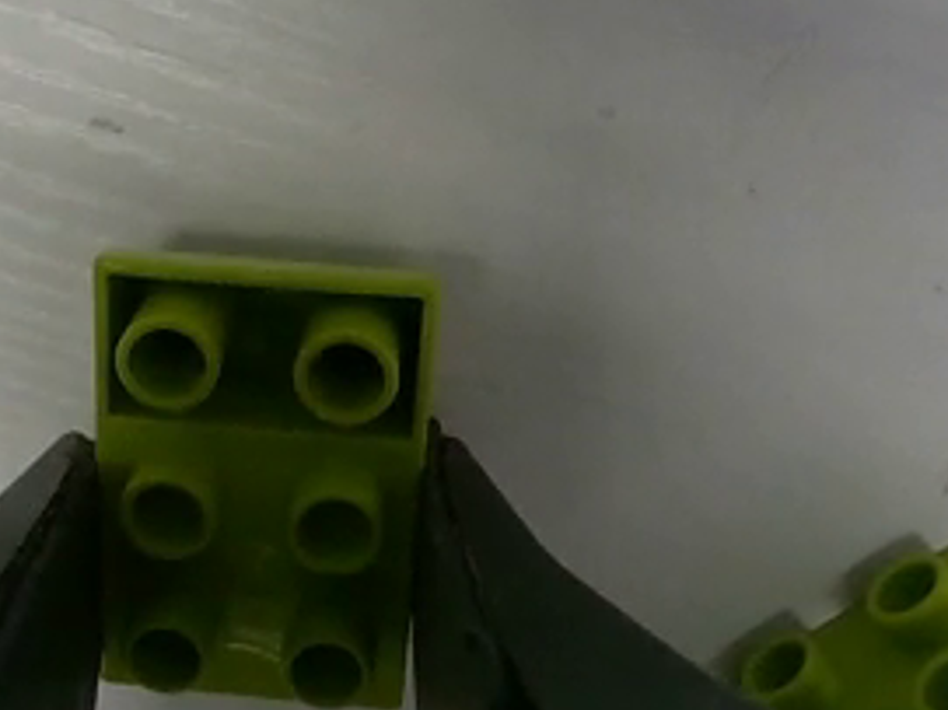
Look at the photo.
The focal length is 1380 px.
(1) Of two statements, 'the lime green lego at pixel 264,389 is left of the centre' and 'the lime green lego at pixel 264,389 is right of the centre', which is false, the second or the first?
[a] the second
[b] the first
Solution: a
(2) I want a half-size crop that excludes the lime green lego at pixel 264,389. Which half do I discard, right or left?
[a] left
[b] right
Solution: a
